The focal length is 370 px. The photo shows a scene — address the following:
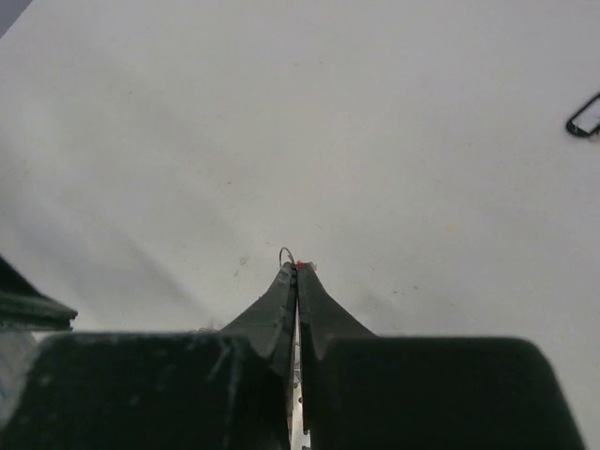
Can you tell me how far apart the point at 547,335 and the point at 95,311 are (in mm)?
403

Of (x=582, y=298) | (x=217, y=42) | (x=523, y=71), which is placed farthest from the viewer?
(x=217, y=42)

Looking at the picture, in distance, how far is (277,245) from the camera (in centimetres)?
33.5

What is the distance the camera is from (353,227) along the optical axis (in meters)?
0.32

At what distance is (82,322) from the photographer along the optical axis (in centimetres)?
37.0

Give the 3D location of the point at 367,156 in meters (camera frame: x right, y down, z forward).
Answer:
(0.061, -0.066, 0.335)

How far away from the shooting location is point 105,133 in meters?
0.43

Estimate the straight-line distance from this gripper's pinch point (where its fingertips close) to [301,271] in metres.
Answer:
0.02

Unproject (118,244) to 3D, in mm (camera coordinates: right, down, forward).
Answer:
(-194, 18, 384)

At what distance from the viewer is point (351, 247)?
0.32 metres

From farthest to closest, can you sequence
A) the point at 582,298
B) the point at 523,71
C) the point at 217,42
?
1. the point at 217,42
2. the point at 523,71
3. the point at 582,298

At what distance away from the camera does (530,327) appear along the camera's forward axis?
0.26 metres

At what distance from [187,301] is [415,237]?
0.22m

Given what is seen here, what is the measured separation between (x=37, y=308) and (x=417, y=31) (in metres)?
0.38

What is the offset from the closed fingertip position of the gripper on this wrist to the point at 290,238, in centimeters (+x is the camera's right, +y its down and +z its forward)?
(-0.9, -0.8, 18.4)

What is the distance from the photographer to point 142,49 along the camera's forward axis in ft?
1.50

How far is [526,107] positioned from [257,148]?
0.24 meters

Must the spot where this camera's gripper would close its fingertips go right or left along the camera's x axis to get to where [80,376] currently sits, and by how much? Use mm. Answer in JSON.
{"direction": "left", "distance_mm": 18}

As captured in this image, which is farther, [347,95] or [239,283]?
[347,95]

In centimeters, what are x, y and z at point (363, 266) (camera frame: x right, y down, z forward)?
(5.2, 3.3, 30.9)

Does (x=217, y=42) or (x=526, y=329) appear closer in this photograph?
(x=526, y=329)

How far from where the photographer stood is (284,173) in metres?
0.35

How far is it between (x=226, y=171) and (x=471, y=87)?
24.3 cm

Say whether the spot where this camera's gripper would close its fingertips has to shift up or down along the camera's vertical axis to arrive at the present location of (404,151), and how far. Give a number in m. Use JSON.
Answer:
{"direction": "up", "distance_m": 0.086}

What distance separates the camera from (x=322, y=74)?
37.2cm

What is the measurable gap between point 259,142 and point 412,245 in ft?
0.60

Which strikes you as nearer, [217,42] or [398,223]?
[398,223]
